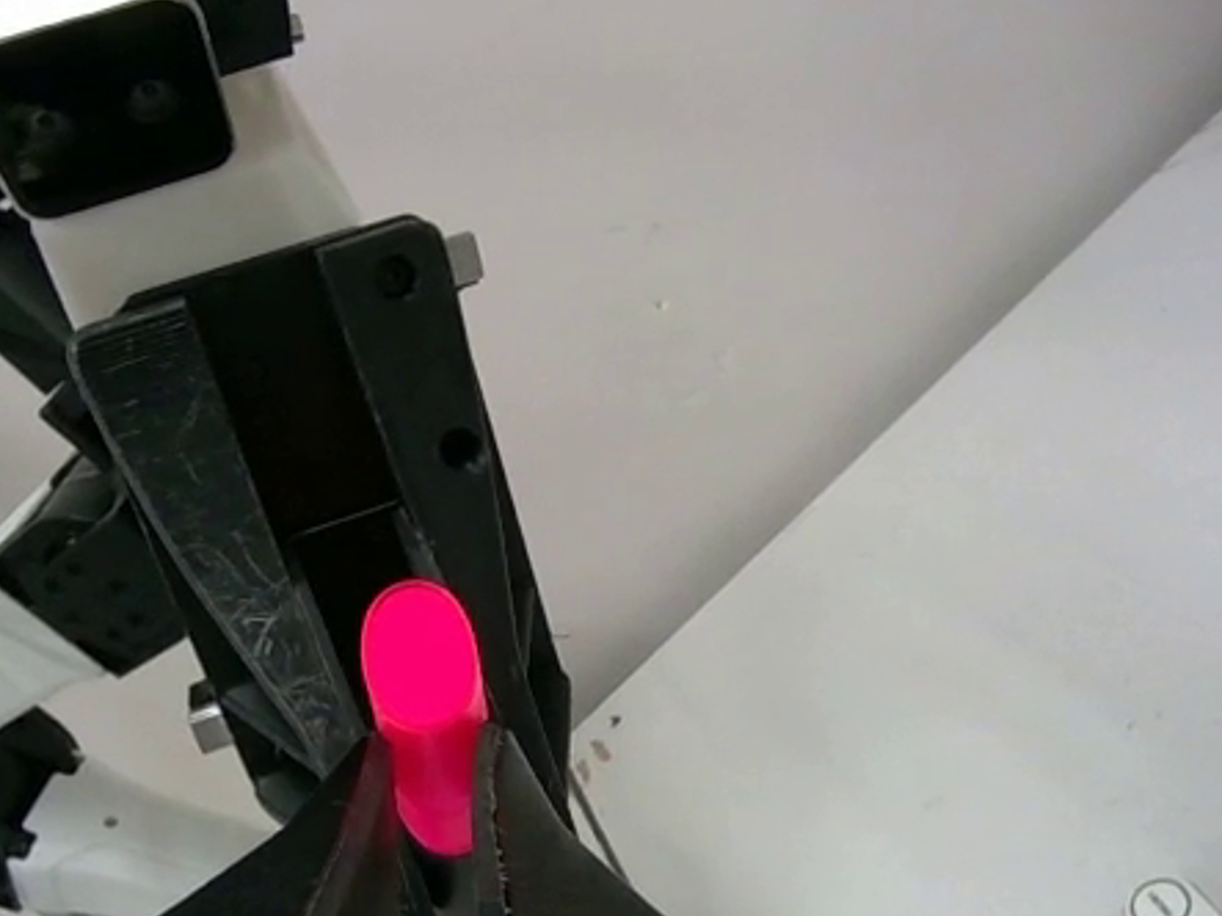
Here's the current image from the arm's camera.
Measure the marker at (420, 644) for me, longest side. 3.9 centimeters.
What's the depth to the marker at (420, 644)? 14.2 centimeters, roughly.
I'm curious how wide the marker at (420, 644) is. Somewhere near 1.4 centimeters.
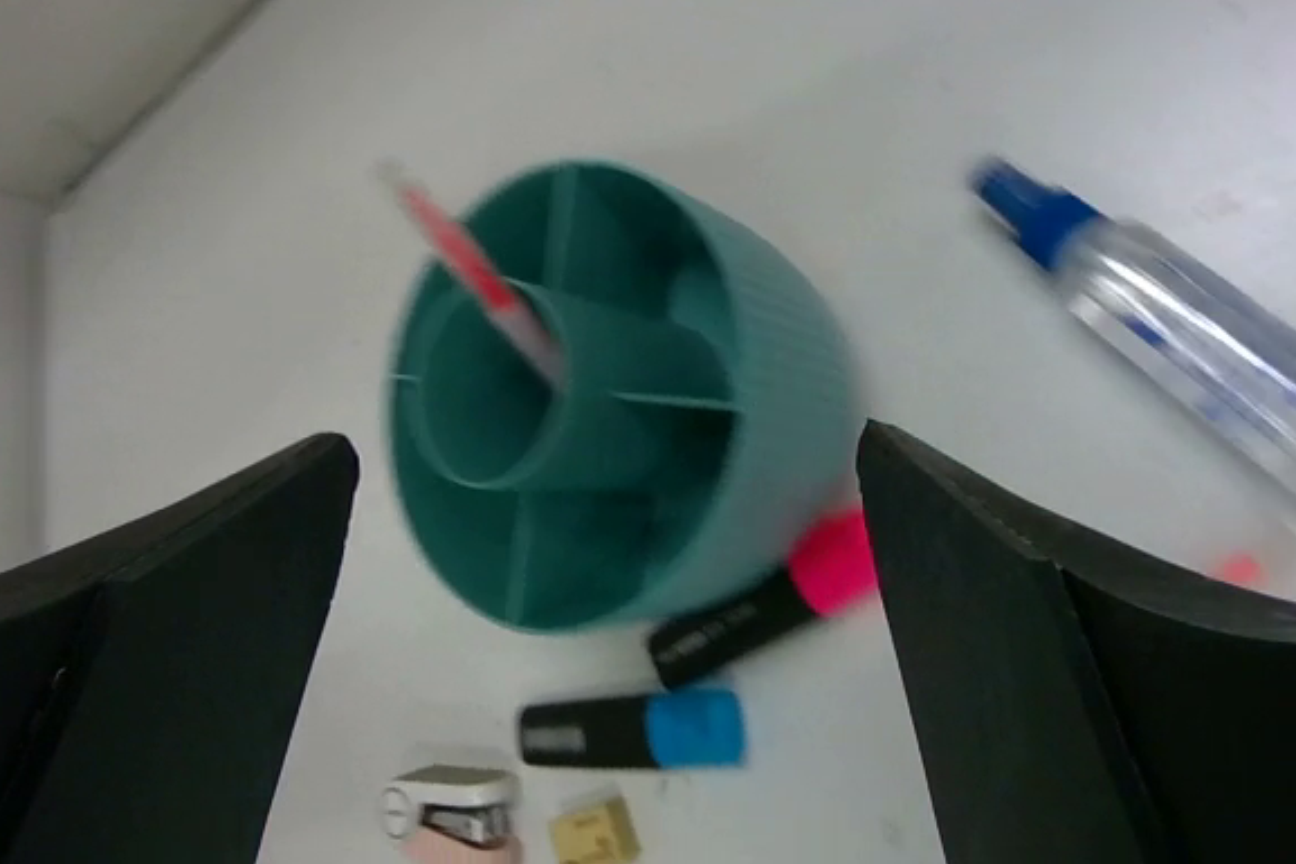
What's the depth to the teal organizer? 30.3 centimeters, roughly.
